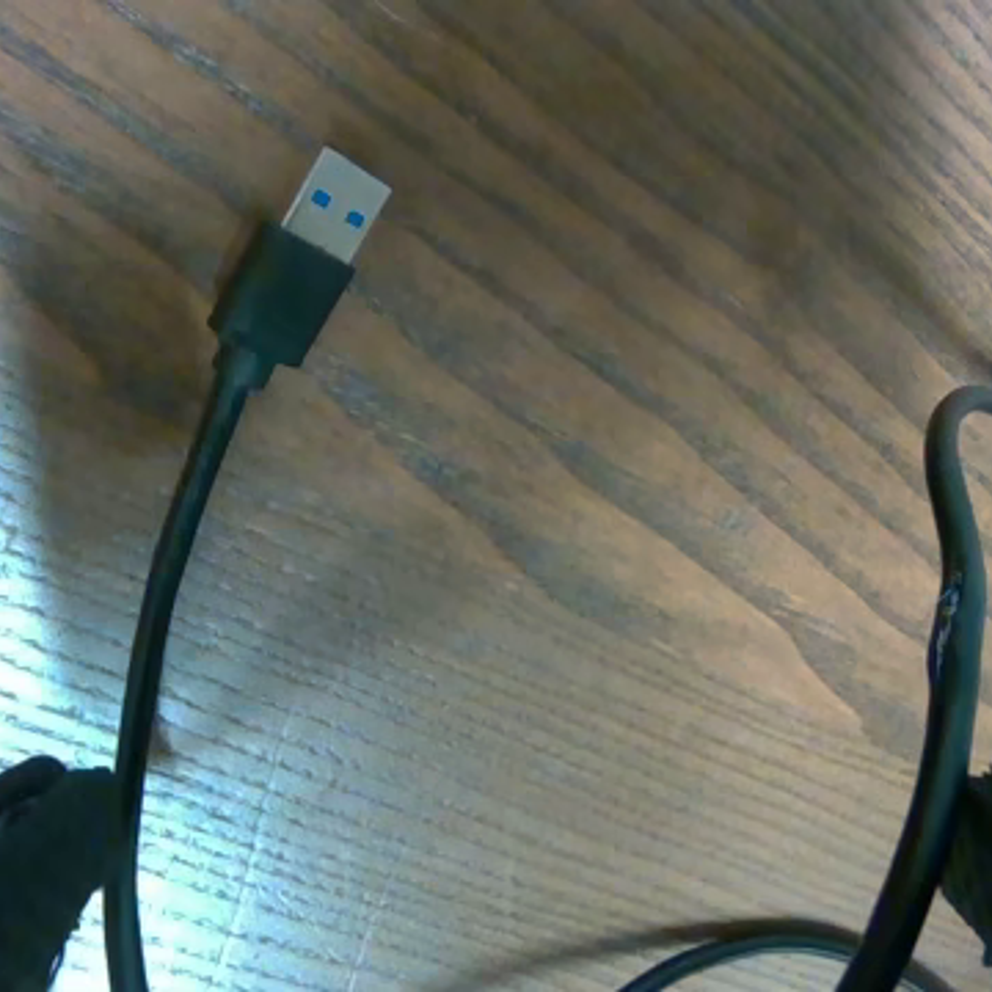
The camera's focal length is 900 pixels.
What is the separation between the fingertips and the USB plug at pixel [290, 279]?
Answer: 3.1 inches
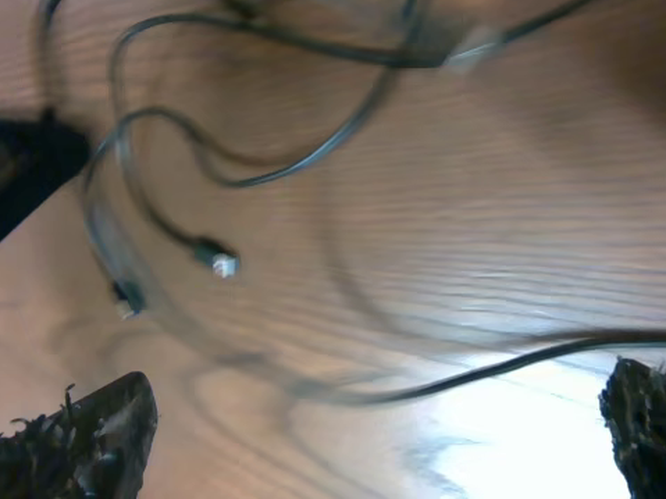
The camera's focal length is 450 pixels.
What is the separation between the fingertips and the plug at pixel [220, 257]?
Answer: 9.2 inches
